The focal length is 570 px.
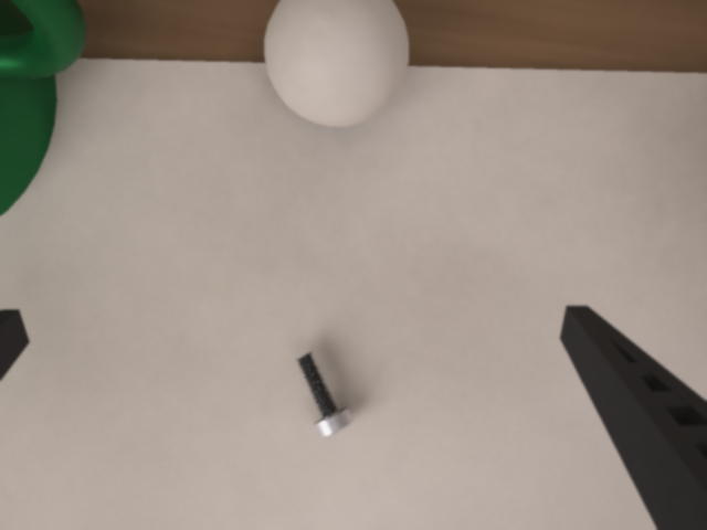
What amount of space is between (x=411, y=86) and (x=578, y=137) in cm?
4.4

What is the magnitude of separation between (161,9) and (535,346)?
136 mm

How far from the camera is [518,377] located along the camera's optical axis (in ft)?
0.457

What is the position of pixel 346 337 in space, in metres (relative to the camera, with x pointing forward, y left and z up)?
(0.145, 0.002, -0.018)

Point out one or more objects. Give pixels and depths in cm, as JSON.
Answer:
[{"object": "ball", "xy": [336, 57], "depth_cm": 11.8}, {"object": "bolt", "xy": [325, 400], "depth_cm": 13.7}]

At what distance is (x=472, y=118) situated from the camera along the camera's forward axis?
14.5 centimetres

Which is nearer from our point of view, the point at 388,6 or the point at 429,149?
the point at 388,6

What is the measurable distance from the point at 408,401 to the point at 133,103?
0.109 metres

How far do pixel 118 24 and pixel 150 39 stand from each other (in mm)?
11

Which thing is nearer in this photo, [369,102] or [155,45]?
[369,102]

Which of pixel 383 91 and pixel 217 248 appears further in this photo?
pixel 217 248

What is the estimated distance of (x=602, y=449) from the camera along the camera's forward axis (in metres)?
0.136

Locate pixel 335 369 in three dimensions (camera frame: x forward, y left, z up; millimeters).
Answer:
(145, 5, -26)

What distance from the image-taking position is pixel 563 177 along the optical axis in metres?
0.141

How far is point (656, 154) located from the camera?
139 millimetres

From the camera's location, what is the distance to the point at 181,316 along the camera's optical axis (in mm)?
150

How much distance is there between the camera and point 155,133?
155 millimetres

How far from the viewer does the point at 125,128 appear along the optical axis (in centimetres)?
15.6
